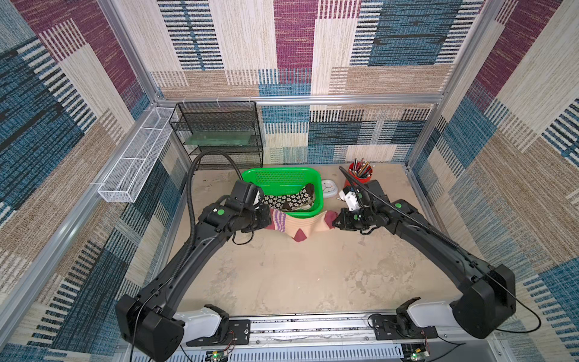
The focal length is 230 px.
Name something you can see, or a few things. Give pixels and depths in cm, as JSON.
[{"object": "green glass plate", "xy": [239, 138], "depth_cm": 108.6}, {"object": "black wire mesh shelf", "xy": [217, 133], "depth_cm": 108.5}]
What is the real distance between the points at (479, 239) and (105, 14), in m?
1.442
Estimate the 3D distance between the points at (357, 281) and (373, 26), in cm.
89.6
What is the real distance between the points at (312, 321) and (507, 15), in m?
1.143
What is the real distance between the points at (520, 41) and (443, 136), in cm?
39.6
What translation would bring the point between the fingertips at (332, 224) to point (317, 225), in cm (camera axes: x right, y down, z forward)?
-5.3, 0.6, 1.7
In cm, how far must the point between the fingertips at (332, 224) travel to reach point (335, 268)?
19.7
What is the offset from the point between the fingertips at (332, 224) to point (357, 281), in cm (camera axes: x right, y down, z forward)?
10.0, 22.2, 5.2
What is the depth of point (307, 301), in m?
0.812
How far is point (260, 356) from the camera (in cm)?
71.0
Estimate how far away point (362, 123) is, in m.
1.089
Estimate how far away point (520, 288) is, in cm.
67.7
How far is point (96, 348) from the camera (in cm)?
65.6
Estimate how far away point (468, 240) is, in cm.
87.3
